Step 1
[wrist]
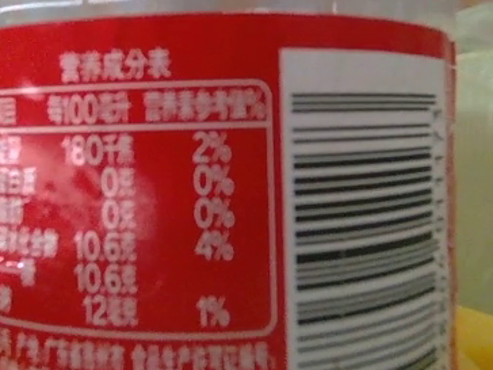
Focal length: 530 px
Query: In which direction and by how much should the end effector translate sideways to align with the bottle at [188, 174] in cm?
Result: 0.2 cm to the left
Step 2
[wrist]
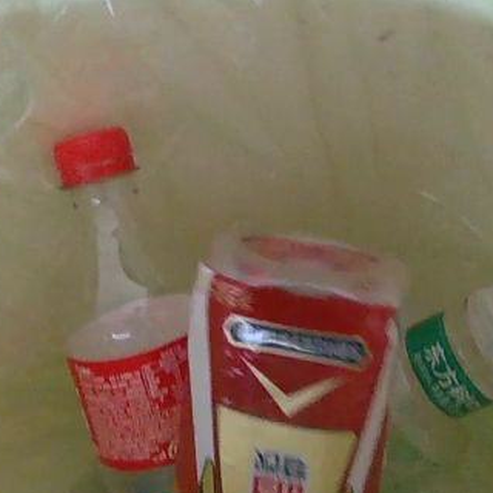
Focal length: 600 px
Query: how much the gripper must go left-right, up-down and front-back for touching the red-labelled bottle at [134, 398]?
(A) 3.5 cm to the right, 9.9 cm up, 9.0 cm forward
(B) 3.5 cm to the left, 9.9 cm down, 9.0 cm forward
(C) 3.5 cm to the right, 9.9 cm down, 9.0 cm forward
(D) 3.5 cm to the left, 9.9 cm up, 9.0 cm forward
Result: B
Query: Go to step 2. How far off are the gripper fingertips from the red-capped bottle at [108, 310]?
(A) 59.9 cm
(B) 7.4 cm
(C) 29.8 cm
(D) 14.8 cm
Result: D
